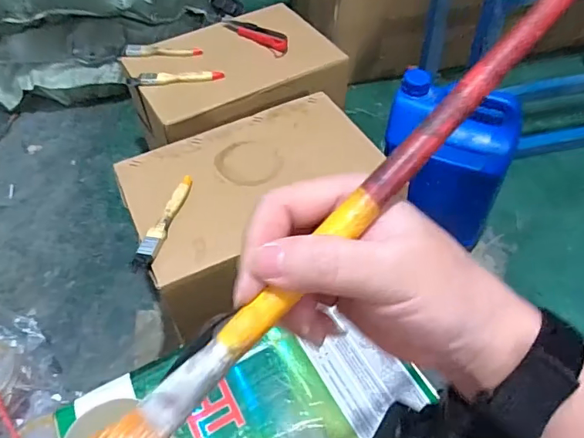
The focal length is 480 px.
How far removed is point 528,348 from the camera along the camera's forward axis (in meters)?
0.202

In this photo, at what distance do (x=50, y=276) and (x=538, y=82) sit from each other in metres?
1.114

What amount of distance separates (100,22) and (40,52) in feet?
0.556

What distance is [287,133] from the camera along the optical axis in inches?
28.60

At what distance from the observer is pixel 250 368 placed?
1.632 ft

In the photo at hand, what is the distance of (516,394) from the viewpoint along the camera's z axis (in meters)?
0.198

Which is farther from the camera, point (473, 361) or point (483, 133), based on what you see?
point (483, 133)

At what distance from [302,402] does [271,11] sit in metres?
0.759

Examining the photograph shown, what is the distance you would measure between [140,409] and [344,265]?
103mm

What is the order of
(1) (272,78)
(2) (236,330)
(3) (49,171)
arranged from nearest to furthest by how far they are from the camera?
(2) (236,330), (1) (272,78), (3) (49,171)

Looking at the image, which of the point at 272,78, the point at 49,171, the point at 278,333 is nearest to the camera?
the point at 278,333

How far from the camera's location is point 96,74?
1.128m

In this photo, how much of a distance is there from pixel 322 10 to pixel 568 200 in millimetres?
640

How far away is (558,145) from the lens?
0.998 m

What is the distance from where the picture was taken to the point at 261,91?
0.800m

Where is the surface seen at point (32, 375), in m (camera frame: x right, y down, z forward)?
(-0.375, 0.227, 0.685)

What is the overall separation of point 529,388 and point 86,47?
3.819 ft

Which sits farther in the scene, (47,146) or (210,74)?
(47,146)

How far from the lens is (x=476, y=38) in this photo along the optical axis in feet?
2.484

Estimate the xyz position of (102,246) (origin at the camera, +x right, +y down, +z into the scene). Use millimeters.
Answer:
(-373, 54, 936)

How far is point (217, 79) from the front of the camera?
2.663 feet

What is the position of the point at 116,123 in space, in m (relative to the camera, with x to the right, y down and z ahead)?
(-0.416, -0.226, 1.132)

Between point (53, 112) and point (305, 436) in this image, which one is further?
point (53, 112)
